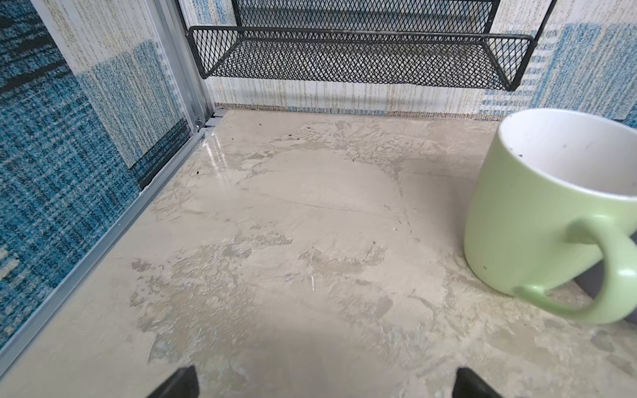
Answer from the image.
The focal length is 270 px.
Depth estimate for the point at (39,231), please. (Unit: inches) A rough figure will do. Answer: 10 inches.
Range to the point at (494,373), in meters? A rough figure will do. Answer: 0.16 meters.
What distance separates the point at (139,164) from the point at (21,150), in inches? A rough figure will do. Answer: 5 inches.
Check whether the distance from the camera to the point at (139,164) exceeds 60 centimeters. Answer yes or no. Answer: No.
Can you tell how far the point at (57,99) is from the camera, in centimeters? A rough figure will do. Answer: 27 centimeters.
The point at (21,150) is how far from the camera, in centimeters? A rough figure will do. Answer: 24 centimeters.
